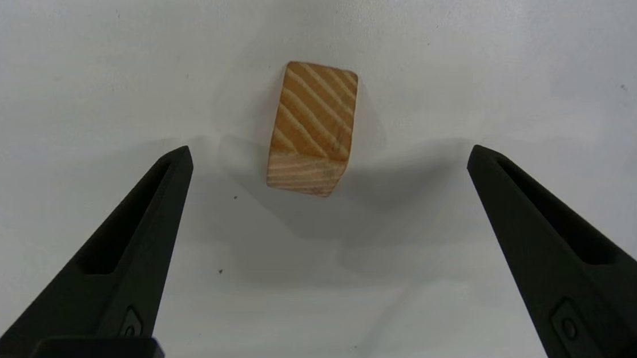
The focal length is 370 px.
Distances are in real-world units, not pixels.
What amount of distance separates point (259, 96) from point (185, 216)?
5.9 cm

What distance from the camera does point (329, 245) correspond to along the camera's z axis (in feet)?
0.509

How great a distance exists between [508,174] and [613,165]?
0.069 m

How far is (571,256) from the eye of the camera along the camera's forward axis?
0.079 metres

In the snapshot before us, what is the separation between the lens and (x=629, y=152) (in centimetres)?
14.3

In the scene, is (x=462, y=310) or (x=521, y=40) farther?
(x=462, y=310)

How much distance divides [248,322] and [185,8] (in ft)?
0.437

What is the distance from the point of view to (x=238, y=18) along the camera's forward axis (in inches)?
4.76

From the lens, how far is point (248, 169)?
0.141 m

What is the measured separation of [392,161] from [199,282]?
0.098 meters

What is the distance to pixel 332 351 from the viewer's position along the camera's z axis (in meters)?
0.178

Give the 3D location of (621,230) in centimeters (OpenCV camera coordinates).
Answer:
(12.7, 2.1, 15.7)

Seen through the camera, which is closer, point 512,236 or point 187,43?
point 512,236

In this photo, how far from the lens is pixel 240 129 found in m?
0.135

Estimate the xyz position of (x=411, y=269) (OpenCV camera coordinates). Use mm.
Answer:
(40, 39, 161)

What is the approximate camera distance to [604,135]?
0.141 metres

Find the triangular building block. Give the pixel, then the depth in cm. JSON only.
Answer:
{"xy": [311, 129], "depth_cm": 11.9}

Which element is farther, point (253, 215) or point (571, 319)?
point (253, 215)
